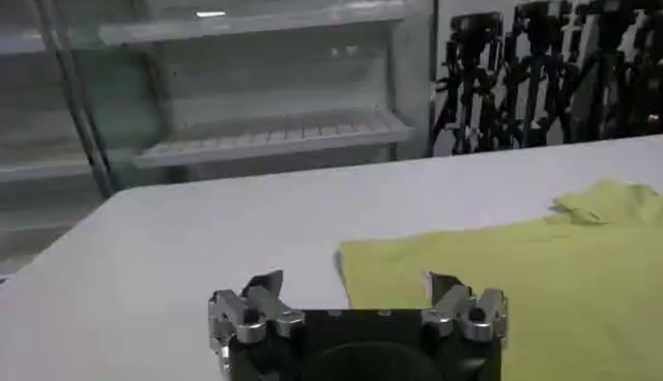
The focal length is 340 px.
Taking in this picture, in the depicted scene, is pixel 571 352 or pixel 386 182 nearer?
pixel 571 352

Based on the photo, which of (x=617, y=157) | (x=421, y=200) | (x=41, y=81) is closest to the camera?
(x=421, y=200)

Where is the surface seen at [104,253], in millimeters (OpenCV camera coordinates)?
(-298, 76, 442)

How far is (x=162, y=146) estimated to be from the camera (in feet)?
3.807

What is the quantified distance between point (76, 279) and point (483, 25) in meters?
1.201

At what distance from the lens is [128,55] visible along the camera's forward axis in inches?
45.35

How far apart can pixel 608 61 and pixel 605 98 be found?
0.447 feet

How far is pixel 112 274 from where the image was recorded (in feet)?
1.303

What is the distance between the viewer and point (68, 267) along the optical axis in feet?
1.372

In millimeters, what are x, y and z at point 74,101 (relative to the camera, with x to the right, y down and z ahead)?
(-677, -244, 888)

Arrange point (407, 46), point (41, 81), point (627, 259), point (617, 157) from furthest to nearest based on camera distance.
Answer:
point (41, 81), point (407, 46), point (617, 157), point (627, 259)

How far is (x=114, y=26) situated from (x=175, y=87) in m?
0.385

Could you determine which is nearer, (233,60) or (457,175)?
(457,175)

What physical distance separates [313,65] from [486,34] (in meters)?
0.620

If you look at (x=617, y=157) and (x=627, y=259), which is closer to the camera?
(x=627, y=259)

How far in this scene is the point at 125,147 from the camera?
1061 millimetres

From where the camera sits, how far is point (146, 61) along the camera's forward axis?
1.249 metres

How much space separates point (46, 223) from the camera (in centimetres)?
147.2

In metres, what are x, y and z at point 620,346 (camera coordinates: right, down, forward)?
(0.216, 0.114, 0.256)

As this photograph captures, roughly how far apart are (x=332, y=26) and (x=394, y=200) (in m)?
1.006

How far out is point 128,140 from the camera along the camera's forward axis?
1.081 metres

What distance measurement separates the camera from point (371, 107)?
1.407 metres

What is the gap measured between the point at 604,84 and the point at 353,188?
1.237 meters
